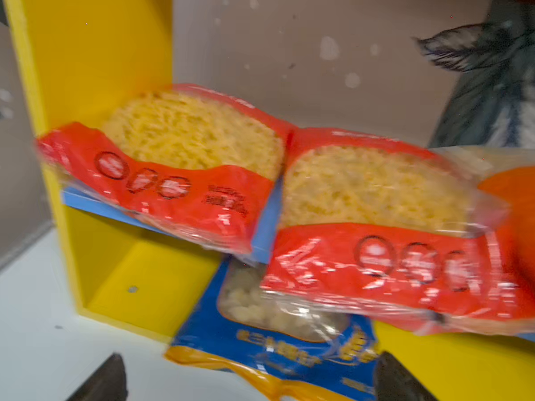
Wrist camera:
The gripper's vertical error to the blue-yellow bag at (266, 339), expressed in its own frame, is 5 inches down.
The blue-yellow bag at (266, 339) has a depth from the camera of 10 inches.
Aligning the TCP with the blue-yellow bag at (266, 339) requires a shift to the right.
